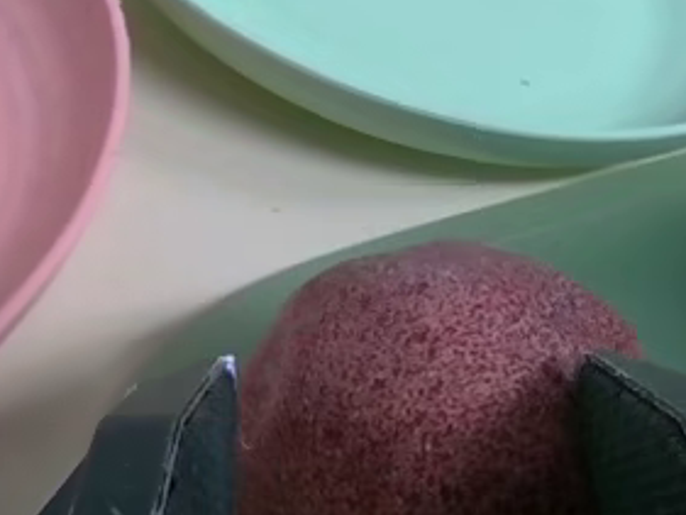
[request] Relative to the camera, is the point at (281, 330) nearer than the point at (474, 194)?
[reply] yes
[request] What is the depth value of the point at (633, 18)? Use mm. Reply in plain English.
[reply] The range from the camera to the point at (633, 18) is 253 millimeters.
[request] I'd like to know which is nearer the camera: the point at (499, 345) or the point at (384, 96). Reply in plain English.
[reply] Of the point at (384, 96) and the point at (499, 345), the one nearer the lens is the point at (499, 345).
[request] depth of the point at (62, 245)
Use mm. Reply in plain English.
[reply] The distance between the lens and the point at (62, 245) is 142 millimeters.
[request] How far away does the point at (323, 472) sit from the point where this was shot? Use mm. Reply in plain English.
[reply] Looking through the camera, the point at (323, 472) is about 103 millimeters away.
